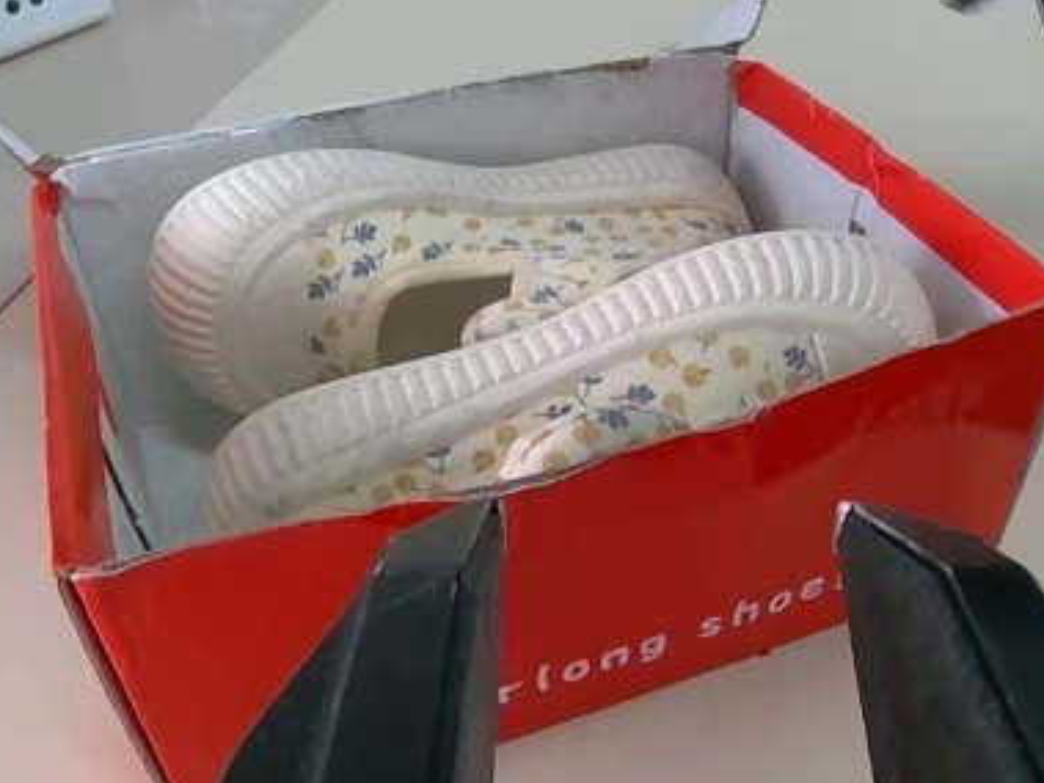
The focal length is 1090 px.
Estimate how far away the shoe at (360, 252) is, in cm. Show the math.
True span: about 13.8 cm
Opposite edges: (157, 315), (691, 151)
Span in the image = sqrt((691 - 157)^2 + (315 - 151)^2) = 559 px
Depth = focal length * true span / span in the image = 1090 * 13.8 / 559 = 26.9 cm
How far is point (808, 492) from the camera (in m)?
0.201
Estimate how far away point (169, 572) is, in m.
0.152
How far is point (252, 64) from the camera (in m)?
0.502
